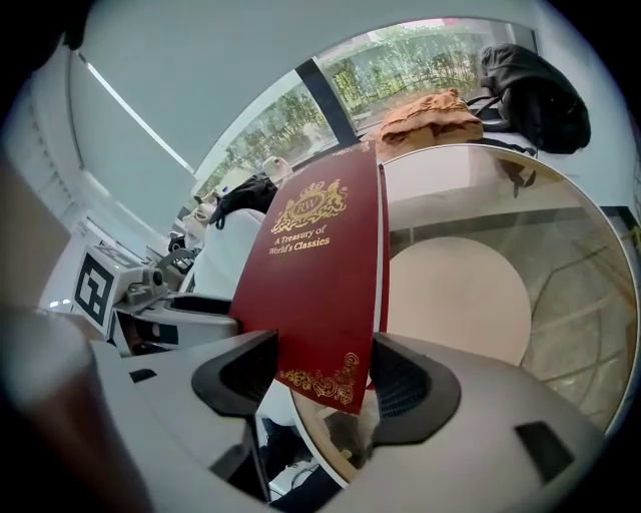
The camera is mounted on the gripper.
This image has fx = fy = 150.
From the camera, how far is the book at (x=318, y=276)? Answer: 4.7 inches
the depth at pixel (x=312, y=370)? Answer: 3.9 inches
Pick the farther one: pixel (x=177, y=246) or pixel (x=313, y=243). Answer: pixel (x=177, y=246)
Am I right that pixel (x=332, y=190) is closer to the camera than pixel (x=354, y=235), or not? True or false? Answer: false
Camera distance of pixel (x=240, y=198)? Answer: 19.4 inches
